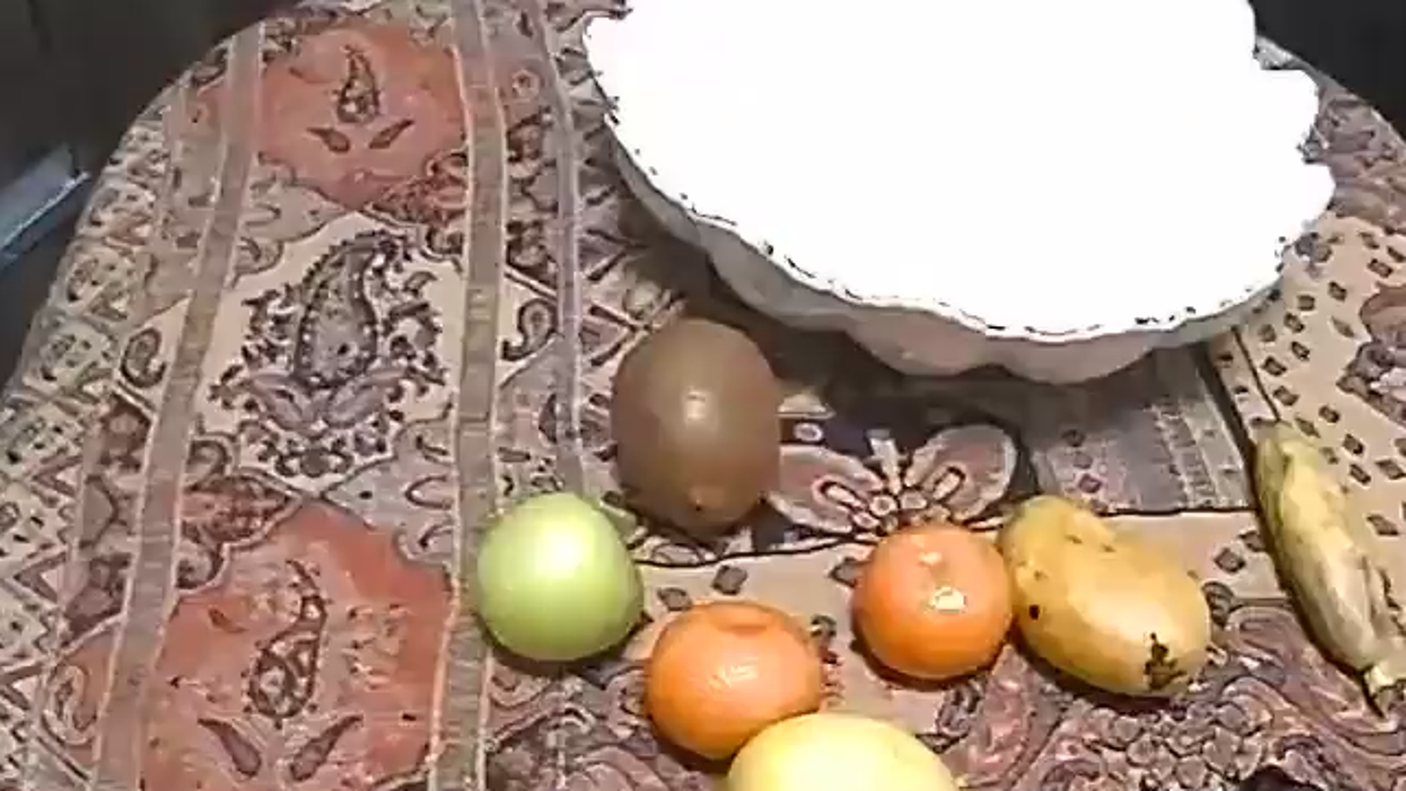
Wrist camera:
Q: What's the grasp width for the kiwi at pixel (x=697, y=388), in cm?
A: Approximately 5.0 cm.
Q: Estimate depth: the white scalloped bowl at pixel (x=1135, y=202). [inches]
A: Approximately 20.0 in.
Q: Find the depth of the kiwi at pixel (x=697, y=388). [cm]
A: Approximately 39.8 cm.
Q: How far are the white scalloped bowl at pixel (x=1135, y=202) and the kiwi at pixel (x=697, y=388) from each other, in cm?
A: Approximately 23.4 cm.
